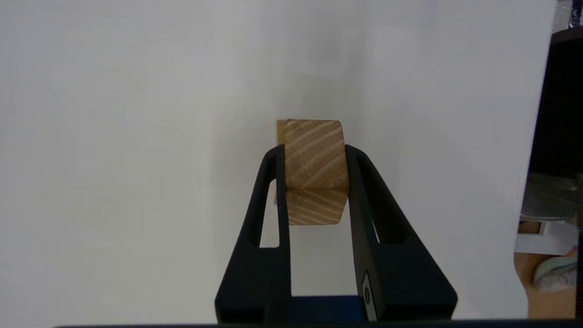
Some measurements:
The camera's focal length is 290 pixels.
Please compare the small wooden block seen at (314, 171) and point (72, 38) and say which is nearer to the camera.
the small wooden block seen at (314, 171)

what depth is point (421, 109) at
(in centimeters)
about 23.7 cm

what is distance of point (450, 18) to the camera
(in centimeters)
about 22.5 cm

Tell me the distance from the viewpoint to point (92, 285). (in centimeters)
about 24.6 cm

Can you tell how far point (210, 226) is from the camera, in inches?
about 9.6 in

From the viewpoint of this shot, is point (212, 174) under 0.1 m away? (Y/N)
N

